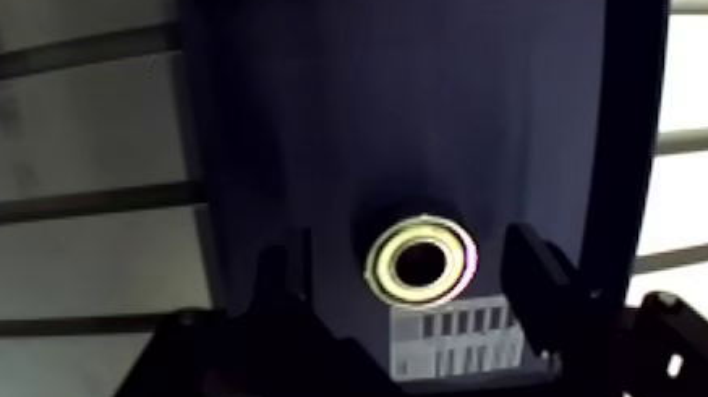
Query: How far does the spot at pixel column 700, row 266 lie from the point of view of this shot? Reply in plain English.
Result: The spot at pixel column 700, row 266 sits about 22.6 cm away.
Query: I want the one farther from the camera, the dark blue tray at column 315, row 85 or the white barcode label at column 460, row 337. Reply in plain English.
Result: That would be the white barcode label.
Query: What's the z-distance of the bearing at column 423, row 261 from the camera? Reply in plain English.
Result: Its depth is about 19.0 cm.
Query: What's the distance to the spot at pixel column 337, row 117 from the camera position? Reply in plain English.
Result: It's 17.7 cm away.
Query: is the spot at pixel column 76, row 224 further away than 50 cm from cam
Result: no
